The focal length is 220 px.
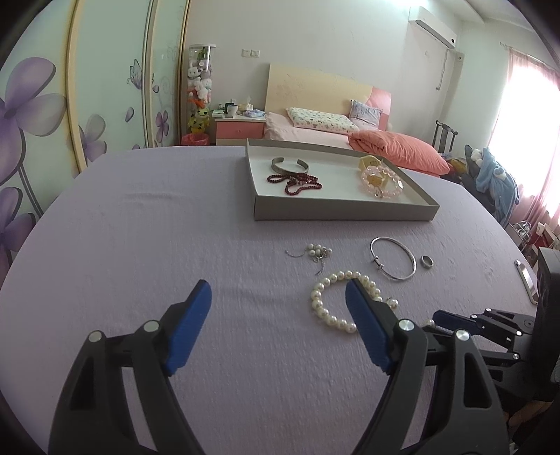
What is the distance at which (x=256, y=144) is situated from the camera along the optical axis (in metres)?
0.391

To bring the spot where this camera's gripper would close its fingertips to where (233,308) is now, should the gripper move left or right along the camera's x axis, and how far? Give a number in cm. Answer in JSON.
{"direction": "left", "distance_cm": 3.7}

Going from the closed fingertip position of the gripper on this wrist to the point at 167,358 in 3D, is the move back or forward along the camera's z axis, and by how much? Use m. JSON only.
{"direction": "back", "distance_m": 0.072}

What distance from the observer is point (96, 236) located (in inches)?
7.59

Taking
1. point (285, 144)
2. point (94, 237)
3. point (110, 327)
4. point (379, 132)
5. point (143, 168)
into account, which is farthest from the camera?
point (379, 132)

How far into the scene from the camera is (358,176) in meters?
0.408

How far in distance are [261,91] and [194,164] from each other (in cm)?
200.1

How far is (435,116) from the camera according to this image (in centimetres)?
225.5

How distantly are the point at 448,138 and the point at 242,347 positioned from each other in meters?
3.277

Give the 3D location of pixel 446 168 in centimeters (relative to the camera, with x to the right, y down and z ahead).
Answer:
(129.4, -46.9, 124.4)

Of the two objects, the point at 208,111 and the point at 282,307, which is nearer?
the point at 282,307

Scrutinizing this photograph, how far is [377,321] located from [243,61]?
2327 mm

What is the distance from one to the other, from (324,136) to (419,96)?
189.1cm

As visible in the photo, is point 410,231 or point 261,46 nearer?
point 410,231

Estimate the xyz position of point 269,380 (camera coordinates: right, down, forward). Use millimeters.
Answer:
(-7, 108, 126)

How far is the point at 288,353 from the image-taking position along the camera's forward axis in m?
0.144

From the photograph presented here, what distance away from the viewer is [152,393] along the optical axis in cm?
4.0

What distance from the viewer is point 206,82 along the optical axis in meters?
1.562

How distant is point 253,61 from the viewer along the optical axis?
5.418 feet

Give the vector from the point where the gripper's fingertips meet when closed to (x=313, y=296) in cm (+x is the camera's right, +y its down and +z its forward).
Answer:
(3.0, 2.6, 5.3)

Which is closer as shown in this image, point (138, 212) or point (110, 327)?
point (110, 327)

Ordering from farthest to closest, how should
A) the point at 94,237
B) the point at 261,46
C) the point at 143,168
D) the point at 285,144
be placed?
the point at 261,46 → the point at 285,144 → the point at 143,168 → the point at 94,237

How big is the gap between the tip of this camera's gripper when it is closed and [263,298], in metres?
0.057

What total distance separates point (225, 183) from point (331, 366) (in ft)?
0.907

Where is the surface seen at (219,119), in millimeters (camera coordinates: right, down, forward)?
(-537, -974, 1698)

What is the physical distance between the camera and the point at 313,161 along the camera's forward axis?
1.375 ft

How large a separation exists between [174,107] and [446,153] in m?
3.160
